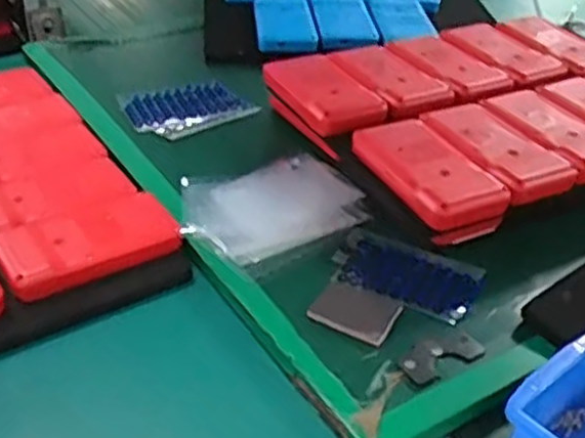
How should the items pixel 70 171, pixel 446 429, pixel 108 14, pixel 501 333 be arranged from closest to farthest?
pixel 446 429 < pixel 501 333 < pixel 70 171 < pixel 108 14

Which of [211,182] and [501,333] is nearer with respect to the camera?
[501,333]

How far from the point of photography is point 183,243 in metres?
0.556

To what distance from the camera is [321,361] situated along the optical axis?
46.3 cm

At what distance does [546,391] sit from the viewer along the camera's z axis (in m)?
0.414

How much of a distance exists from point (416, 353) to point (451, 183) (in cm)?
12.8

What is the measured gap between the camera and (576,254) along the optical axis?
1.800ft

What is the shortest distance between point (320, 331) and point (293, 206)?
0.413 feet

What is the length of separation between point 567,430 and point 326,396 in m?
0.141

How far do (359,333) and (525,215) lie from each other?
0.606 feet

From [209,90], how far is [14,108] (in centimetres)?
17.7

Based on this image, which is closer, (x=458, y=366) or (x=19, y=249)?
(x=458, y=366)

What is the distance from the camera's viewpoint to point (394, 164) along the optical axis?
0.552 metres

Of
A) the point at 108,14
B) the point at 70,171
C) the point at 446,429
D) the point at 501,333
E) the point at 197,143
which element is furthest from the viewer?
the point at 108,14

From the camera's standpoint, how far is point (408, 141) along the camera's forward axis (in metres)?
0.581

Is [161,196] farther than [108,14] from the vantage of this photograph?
No

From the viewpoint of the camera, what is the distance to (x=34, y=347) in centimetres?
48.3

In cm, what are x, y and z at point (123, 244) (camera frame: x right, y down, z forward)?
(-12.1, 1.8, 55.6)

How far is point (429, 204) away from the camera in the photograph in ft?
1.676

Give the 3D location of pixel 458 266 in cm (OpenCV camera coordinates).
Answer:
(11.7, 3.4, 54.2)

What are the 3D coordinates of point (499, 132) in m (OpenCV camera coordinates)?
(0.159, -0.067, 0.592)

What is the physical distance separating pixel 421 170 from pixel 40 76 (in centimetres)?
39.5

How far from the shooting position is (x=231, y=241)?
0.545m
